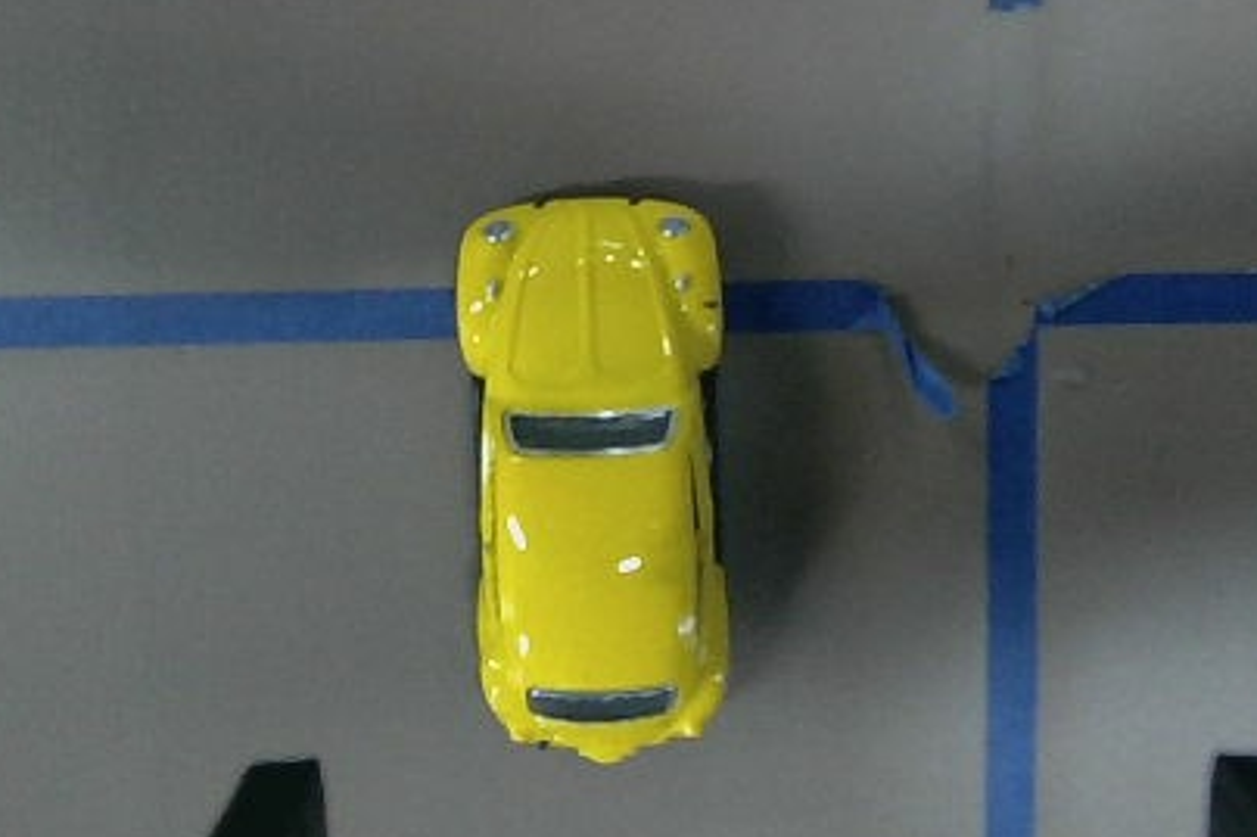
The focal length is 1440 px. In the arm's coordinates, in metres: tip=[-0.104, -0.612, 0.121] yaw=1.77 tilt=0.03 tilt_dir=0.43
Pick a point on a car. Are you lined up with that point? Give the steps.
Car: at (586, 300)
Going straight down, the gripper lands at: (723, 486)
Gap right in the image ≈ -0.024 m
Gap up in the image ≈ 0.038 m
Image right, in the arm's axes = (cos(yaw), sin(yaw)) = (cos(1.77), sin(1.77)) = (-0.198, 0.980)
Image up, in the arm's axes = (-sin(yaw), cos(yaw)) = (-0.980, -0.198)
Move = gap right × image right + gap up × image up = -0.024 × (-0.198, 0.980) + 0.038 × (-0.980, -0.198) = (-0.032, -0.031) m
Goal = tip + move = (-0.104, -0.612) + (-0.032, -0.031) = (-0.136, -0.643) m
Length of the move = √((-0.032)² + (-0.031)²) = 0.045 m
Lined up (within 0.02 m)? 0.045 ≥ 0.02, so no
